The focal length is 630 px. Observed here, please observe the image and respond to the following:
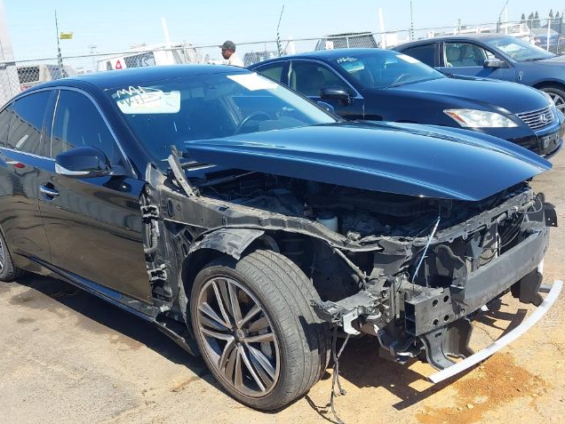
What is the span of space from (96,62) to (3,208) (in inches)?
366

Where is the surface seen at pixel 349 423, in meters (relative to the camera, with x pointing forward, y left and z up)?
(3.06, -0.33, -1.04)

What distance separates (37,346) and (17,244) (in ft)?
3.68

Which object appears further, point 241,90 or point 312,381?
point 241,90

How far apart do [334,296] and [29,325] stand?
2.61m

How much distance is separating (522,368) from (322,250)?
134 cm

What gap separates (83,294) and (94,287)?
42.4 inches

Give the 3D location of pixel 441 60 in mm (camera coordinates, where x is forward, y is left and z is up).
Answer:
(10505, -2591, 2467)

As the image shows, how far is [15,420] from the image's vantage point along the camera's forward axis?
3333 millimetres

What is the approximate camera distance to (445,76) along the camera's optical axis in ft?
27.4

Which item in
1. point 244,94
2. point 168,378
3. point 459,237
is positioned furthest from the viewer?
point 244,94

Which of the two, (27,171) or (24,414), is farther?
(27,171)

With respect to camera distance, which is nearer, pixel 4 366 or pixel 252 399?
pixel 252 399

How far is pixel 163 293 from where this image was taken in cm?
360

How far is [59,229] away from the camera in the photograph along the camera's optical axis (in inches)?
170

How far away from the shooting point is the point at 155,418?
3.24 metres

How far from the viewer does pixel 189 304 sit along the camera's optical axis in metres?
3.40

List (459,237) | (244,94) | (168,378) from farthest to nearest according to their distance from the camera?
1. (244,94)
2. (168,378)
3. (459,237)

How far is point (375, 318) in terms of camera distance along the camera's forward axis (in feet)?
9.09

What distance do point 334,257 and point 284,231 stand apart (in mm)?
273

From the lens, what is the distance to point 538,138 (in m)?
7.14

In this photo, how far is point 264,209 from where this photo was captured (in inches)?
130

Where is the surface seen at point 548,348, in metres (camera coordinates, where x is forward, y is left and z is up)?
(3.62, -1.52, -0.78)
